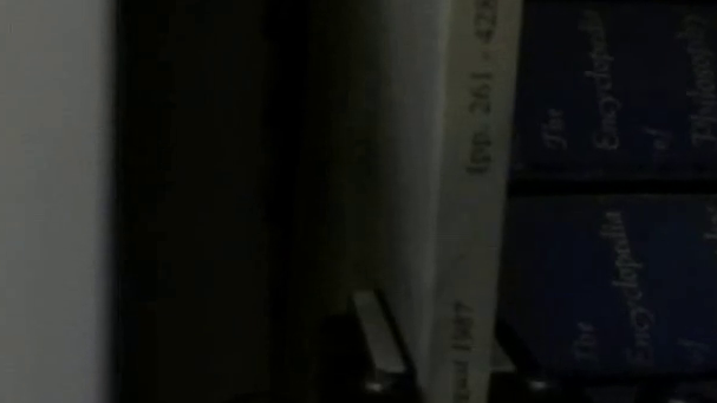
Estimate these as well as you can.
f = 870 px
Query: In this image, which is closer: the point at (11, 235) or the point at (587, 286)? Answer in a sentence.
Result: Comparing the point at (11, 235) with the point at (587, 286), the nearer to the camera is the point at (11, 235).
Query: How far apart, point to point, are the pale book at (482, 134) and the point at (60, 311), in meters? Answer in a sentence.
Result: The point at (60, 311) lies at a distance from the pale book at (482, 134) of about 0.065 metres.
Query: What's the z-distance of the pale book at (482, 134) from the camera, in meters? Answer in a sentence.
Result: The z-distance from the camera to the pale book at (482, 134) is 0.129 metres.
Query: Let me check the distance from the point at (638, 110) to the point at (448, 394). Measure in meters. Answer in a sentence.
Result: As the crow flies, the point at (638, 110) to the point at (448, 394) is 0.113 metres.
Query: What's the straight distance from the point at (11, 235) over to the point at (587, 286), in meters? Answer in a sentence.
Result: The vector from the point at (11, 235) to the point at (587, 286) has a length of 0.145 metres.
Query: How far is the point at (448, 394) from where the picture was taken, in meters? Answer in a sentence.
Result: The point at (448, 394) lies at roughly 0.136 metres from the camera.
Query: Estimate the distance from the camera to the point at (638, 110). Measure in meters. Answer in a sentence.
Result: The z-distance from the camera to the point at (638, 110) is 0.221 metres.
